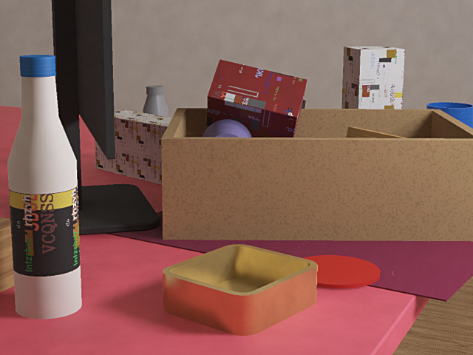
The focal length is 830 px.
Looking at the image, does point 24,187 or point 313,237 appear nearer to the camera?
point 24,187

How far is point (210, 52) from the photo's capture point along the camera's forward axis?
13.761 feet

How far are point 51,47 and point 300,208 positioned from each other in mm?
3414

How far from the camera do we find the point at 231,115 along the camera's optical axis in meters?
1.131

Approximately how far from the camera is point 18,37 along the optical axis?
4142 mm

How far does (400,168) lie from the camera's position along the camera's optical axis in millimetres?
958

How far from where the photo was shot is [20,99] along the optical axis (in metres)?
4.210

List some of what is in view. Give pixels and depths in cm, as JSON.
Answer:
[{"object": "coaster", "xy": [344, 271], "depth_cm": 85.5}, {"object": "box", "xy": [256, 99], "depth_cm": 110.9}]

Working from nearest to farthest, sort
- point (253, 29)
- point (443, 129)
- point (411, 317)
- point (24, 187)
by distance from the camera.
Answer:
1. point (24, 187)
2. point (411, 317)
3. point (443, 129)
4. point (253, 29)

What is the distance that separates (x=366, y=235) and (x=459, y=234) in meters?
0.108

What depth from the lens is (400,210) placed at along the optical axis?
3.178 ft

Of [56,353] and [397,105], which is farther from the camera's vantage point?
[397,105]

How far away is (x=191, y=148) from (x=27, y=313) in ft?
0.961

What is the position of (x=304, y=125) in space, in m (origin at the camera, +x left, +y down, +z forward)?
(-0.097, -0.075, 1.196)

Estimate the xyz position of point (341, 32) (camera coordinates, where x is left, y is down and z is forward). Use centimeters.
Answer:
(-53.2, -73.0, 419.8)

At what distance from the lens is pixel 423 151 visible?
953 mm

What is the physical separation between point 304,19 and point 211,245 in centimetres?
335.9

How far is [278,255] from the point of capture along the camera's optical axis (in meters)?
0.809
